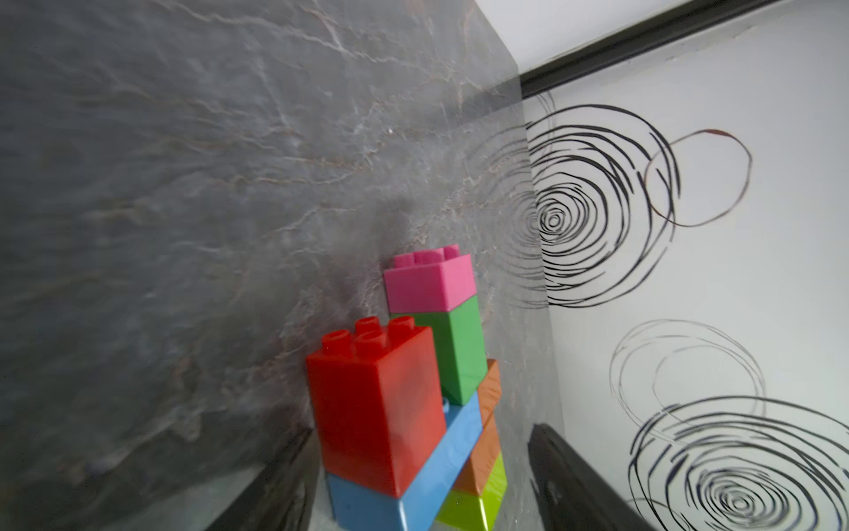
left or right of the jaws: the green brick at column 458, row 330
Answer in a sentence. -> For the green brick at column 458, row 330, it's right.
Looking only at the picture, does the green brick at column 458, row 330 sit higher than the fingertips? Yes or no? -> Yes.
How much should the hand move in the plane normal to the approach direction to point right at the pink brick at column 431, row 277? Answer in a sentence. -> Move the gripper 0.4 cm right and 3.1 cm up.
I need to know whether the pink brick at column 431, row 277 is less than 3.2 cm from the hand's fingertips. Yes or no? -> No
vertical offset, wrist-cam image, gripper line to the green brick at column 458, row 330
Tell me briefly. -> Around 1.1 cm up, I think.
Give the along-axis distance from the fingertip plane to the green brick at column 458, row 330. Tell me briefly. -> About 3.6 cm, forward only.
